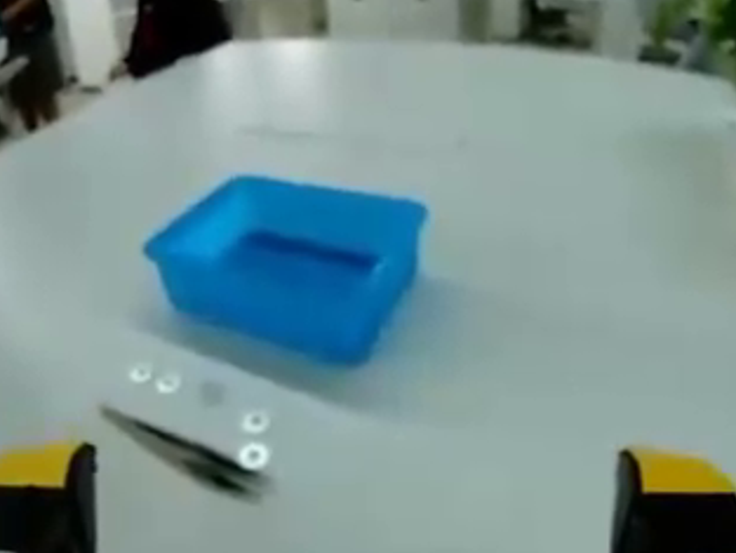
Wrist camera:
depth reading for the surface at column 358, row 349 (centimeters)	30
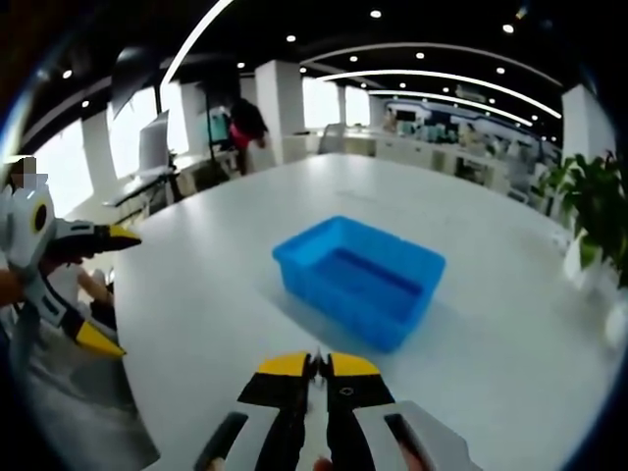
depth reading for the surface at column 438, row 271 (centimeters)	20
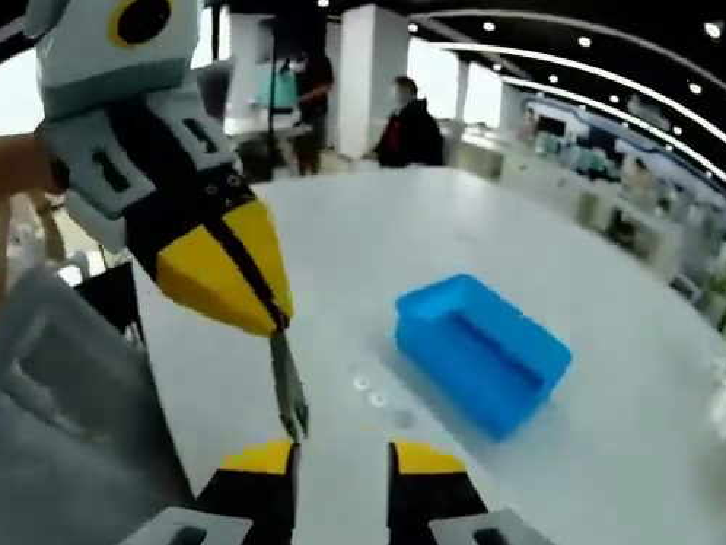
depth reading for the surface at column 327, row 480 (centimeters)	19
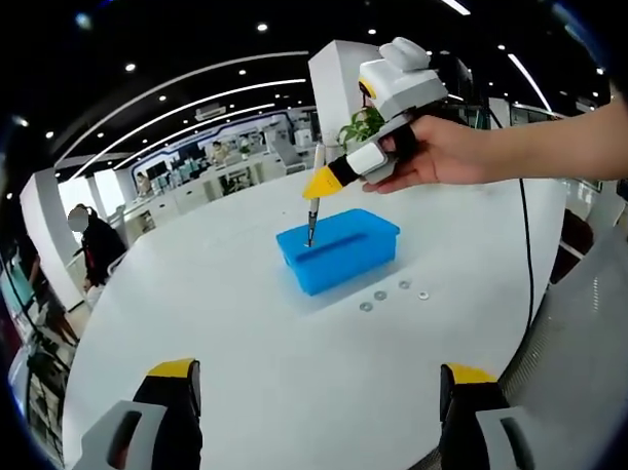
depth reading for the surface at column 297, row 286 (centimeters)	32
